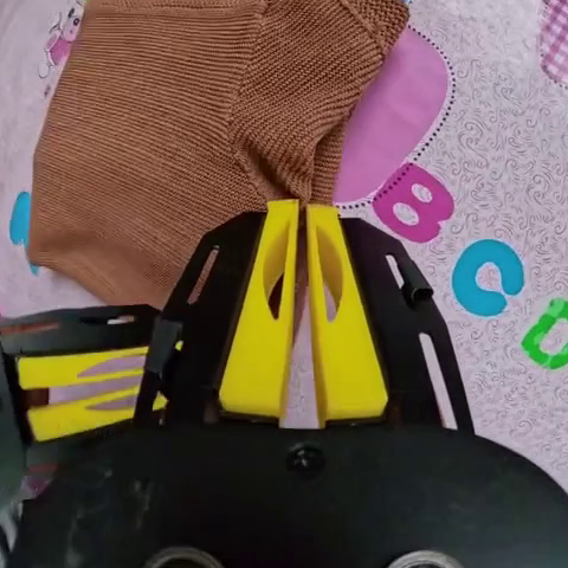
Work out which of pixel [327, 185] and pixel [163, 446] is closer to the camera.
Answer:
Pixel [163, 446], it seems.
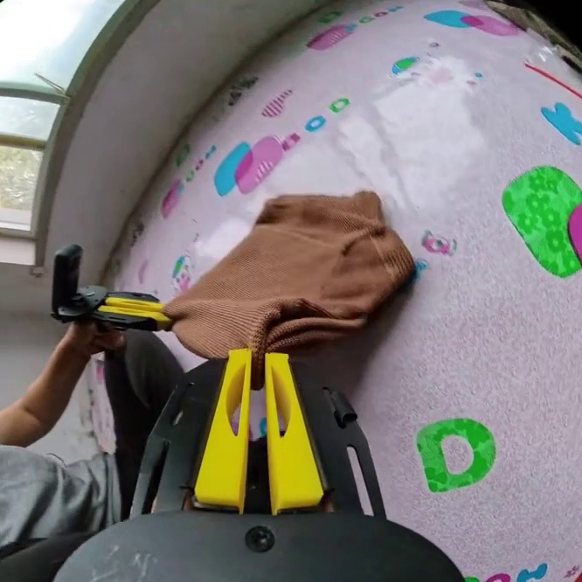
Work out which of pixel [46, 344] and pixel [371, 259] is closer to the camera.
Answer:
Pixel [371, 259], it seems.
